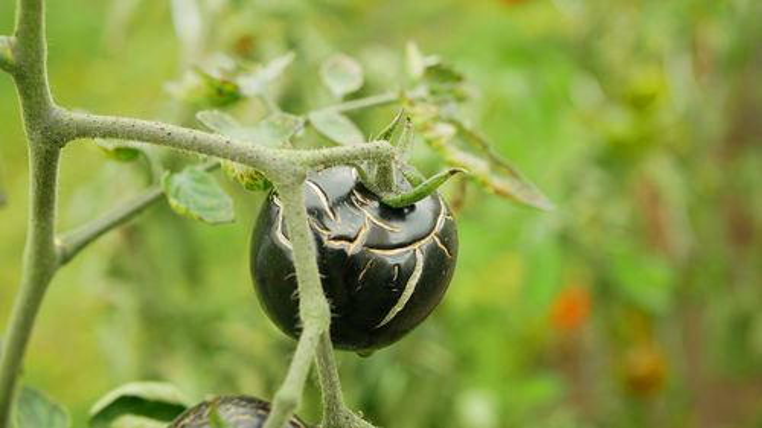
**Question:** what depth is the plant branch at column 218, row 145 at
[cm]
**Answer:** around 32.0 cm

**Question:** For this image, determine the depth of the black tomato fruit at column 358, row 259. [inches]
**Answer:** around 13.6 in

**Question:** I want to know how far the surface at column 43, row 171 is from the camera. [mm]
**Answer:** around 350 mm

